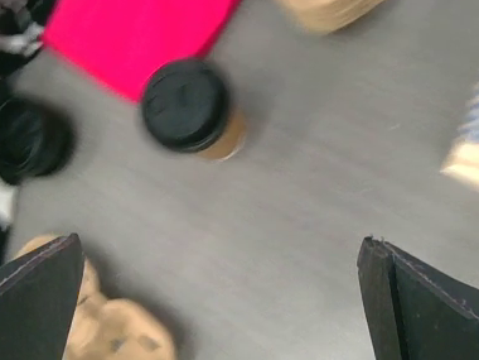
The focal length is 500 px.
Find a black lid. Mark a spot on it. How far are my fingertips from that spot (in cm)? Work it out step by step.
Where the fingertips would meet: pixel (220, 250), depth ≈ 14.9 cm
Black lid: pixel (187, 99), depth ≈ 42.3 cm
Forward = object depth − fingertip depth = 42.3 − 14.9 = 27.4 cm
Right of the fingertips ≈ -3.4 cm
Down from the fingertips ≈ -9.6 cm
Distance = √(forward² + right² + down²) = √(27.4² + (-3.4)² + (-9.6)²) = 29.2 cm
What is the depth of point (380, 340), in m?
0.137
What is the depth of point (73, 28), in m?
0.581
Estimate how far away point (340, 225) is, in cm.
46.7
